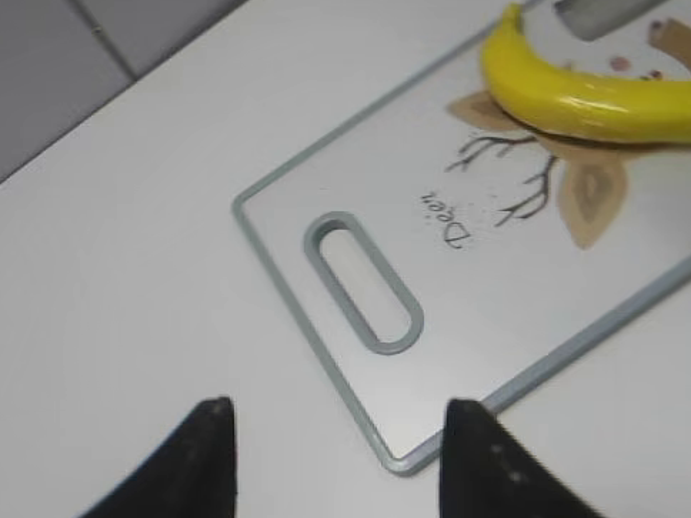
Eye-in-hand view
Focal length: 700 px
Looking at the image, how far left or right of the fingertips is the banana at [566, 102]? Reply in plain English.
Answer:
About 137 mm right, I think.
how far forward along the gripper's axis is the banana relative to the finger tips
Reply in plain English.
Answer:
The banana is 315 mm ahead.
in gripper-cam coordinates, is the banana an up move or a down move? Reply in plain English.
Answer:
Direction: up.
